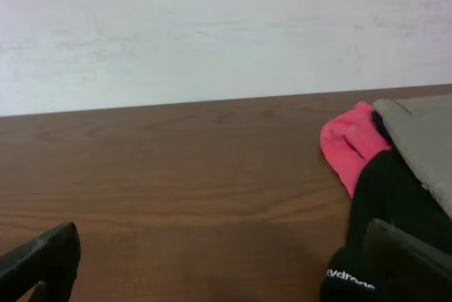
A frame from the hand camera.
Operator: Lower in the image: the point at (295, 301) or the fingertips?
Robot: In the image, the point at (295, 301) appears lower than the fingertips.
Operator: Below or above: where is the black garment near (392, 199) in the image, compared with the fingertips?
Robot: In the image, the black garment near (392, 199) is above the fingertips.
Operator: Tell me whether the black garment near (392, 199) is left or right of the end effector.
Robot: To grasp the black garment near (392, 199), the jaws have to slide right.
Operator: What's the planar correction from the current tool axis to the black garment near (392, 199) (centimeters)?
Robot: To line the gripper up with the black garment near (392, 199) in its own frame, it should move 18.5 cm to the right and 11.7 cm down.
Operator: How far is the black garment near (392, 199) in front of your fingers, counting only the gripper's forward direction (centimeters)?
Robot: The along-axis distance from the fingertips to the black garment near (392, 199) works out to 18.6 cm.
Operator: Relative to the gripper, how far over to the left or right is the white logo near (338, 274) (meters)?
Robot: The arm's lateral step to align the jaws with the white logo near (338, 274) is 0.104 m to the right.
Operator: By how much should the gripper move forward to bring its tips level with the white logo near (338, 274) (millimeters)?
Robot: The white logo near (338, 274) lies ahead of the gripper tips, along the gripper axis, by 109 mm.
